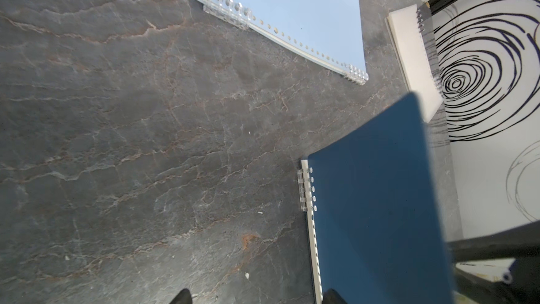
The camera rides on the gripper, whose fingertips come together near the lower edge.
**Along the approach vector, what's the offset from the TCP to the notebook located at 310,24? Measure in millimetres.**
247 millimetres.

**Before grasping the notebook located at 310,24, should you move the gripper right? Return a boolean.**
True

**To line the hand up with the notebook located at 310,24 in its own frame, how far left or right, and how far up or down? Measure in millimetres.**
65 millimetres right, 133 millimetres up.

